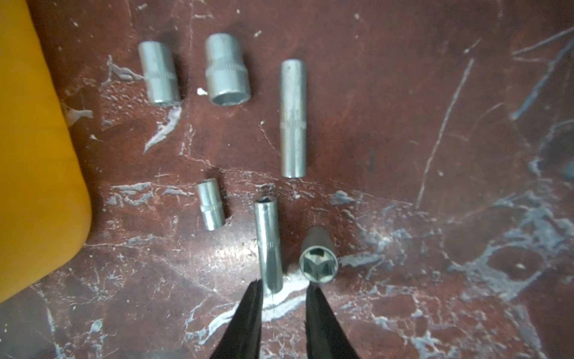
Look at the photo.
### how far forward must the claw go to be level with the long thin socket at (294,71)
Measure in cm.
3.1 centimetres

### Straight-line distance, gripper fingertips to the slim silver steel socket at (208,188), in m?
0.060 metres

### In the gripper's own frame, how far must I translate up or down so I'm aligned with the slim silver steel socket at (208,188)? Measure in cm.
up: 3.7 centimetres

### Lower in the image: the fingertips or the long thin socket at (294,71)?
the fingertips

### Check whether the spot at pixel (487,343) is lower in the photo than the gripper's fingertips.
yes

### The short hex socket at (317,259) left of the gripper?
no

